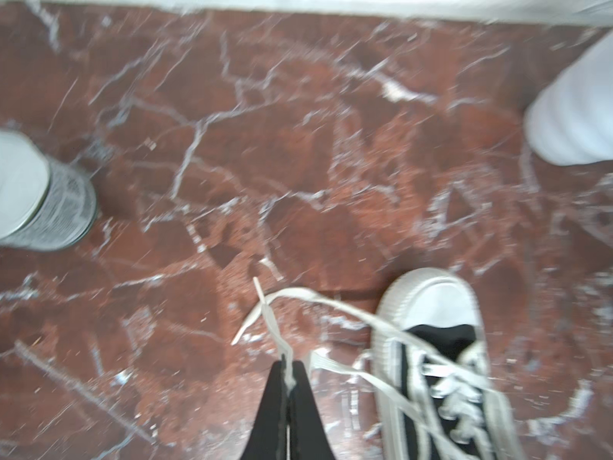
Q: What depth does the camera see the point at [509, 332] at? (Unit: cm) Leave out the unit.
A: 29.5
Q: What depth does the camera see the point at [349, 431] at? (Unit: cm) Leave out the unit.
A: 24.4
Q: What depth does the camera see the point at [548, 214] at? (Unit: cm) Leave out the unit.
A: 33.4
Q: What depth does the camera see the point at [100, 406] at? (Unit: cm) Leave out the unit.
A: 20.6
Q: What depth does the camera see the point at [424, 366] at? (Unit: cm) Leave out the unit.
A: 22.4
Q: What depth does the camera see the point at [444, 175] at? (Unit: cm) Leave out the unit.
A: 31.4
